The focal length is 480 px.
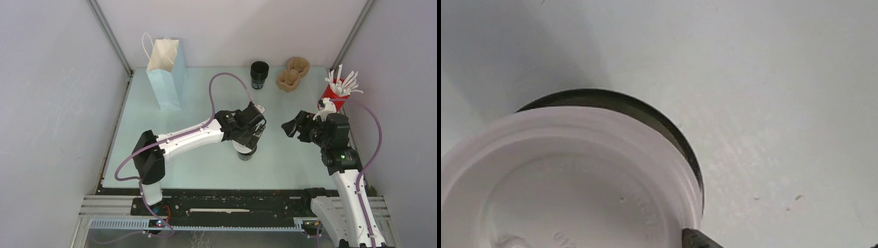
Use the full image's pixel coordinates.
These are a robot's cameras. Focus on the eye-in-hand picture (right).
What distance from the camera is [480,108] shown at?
25.2 cm

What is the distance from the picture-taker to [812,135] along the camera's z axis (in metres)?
0.296

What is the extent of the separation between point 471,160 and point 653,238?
6.2cm

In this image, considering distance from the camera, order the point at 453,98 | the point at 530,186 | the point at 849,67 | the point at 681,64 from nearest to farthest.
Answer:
the point at 530,186 → the point at 453,98 → the point at 681,64 → the point at 849,67

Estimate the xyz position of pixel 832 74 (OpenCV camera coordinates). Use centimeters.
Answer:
(9.2, -2.6, 29.1)

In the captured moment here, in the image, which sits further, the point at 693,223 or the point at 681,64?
the point at 681,64

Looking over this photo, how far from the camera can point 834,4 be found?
0.284 m

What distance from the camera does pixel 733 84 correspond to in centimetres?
28.0

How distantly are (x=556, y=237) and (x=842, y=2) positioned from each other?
21.1 cm

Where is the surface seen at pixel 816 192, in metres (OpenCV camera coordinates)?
(0.091, 0.041, 0.304)

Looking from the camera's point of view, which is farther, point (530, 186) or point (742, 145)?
point (742, 145)

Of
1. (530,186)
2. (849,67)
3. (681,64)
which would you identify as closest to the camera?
(530,186)

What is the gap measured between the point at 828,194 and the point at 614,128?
19.7 cm

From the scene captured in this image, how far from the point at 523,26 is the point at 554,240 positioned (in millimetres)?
142

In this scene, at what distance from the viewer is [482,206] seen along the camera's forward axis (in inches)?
5.76

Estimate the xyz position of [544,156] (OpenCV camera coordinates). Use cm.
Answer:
(-3.6, 1.0, 14.6)

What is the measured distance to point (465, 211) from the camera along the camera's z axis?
145 mm

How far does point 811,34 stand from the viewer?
0.284 m

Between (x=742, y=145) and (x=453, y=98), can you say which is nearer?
(x=453, y=98)

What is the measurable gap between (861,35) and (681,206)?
7.24 inches

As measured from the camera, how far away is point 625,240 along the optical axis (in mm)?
148

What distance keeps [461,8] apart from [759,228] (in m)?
0.211

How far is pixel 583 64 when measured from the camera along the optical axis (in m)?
0.261
